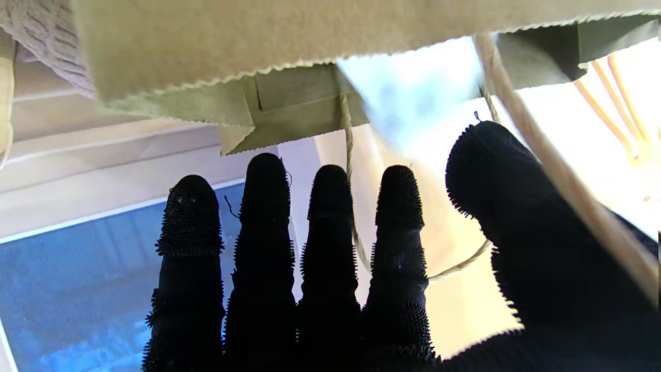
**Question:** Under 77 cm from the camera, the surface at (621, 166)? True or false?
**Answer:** True.

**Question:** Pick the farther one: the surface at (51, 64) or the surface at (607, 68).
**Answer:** The surface at (607, 68).

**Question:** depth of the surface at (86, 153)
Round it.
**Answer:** 24 cm.

